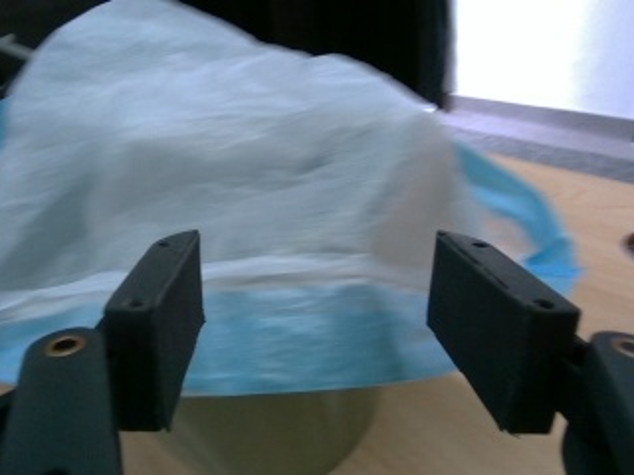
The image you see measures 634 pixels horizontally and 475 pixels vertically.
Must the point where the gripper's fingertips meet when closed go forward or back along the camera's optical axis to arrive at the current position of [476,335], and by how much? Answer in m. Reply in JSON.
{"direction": "back", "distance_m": 0.024}

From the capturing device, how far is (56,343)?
0.206 feet

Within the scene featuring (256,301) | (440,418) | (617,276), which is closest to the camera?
(256,301)

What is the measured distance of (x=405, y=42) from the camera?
4.823ft

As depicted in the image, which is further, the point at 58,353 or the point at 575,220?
the point at 575,220

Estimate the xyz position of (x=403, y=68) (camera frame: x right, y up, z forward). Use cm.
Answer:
(29.7, 59.2, 153.2)

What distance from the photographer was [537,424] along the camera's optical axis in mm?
79

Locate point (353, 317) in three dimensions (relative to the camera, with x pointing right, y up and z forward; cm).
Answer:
(1.1, -2.4, 13.1)

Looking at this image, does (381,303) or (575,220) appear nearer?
(381,303)

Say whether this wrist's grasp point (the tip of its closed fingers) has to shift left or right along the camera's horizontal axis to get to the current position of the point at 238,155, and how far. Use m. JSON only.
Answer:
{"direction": "left", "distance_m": 0.028}

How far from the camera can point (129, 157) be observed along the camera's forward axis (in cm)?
15.6

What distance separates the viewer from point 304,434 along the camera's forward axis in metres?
0.235

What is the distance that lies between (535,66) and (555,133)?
0.266 m

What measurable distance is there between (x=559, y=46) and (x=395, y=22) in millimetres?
590

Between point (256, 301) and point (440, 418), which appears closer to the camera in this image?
point (256, 301)

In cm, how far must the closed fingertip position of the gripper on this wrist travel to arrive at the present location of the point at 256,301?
2.7

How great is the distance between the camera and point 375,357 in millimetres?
135

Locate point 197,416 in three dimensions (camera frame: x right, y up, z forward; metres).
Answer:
(-0.062, -0.092, 0.216)

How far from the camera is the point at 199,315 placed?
3.77 inches

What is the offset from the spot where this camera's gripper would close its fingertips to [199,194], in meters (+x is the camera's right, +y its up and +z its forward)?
(-0.043, 0.022, 0.046)

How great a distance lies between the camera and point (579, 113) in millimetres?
1646

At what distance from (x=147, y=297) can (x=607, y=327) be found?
34.7cm

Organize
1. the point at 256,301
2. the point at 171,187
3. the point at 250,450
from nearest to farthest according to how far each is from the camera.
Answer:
the point at 256,301
the point at 171,187
the point at 250,450

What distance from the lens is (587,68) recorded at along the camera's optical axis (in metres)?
1.550

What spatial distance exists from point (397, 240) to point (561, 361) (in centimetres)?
7.9

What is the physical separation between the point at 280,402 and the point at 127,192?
5.02 inches

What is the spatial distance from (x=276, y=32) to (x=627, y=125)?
1.250 meters
